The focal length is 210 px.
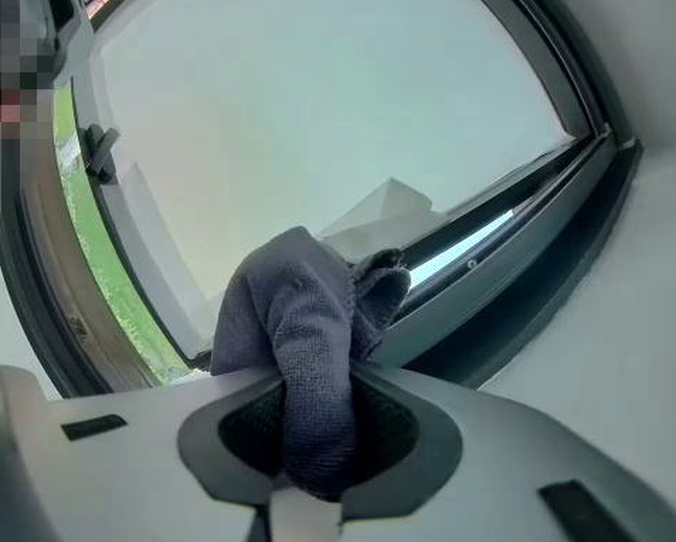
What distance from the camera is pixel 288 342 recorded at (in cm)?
8.8

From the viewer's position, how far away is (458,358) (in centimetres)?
13.4

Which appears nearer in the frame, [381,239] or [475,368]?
[475,368]

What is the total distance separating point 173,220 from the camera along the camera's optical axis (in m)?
0.268

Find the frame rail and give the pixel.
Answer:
(502, 240)

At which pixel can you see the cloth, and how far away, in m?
(305, 341), 0.087 m

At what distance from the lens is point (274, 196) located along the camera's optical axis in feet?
0.887

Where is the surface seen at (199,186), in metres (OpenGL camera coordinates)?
(-0.200, 0.120, -0.260)

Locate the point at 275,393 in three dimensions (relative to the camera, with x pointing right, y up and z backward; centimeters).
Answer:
(-2.4, -4.8, -7.6)

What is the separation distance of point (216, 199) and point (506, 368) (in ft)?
1.194

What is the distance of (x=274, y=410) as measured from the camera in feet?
0.249

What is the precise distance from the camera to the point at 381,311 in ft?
0.389

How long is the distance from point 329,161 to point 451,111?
0.201 m

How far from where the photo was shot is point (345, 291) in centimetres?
10.5

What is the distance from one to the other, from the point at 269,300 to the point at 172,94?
39.1 cm

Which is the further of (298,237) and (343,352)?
(298,237)

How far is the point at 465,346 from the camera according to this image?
13.5 cm

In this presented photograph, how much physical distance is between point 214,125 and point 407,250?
0.316 metres

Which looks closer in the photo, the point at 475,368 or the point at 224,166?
the point at 475,368
